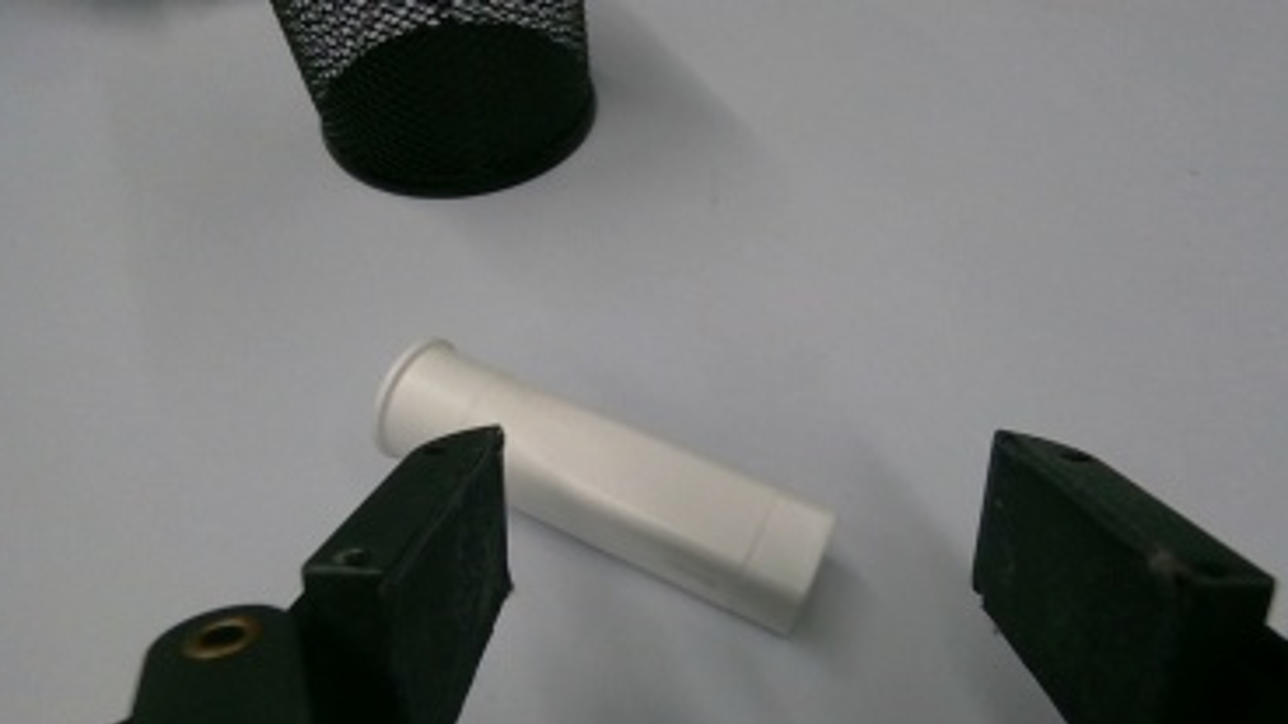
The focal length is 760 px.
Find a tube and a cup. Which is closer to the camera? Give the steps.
Tube: pixel (610, 487), depth ≈ 13.7 cm
Cup: pixel (435, 78), depth ≈ 19.2 cm
Depths: 13.7 < 19.2
Answer: tube
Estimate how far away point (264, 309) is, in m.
0.19
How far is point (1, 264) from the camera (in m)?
0.20
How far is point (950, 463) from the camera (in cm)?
16.6
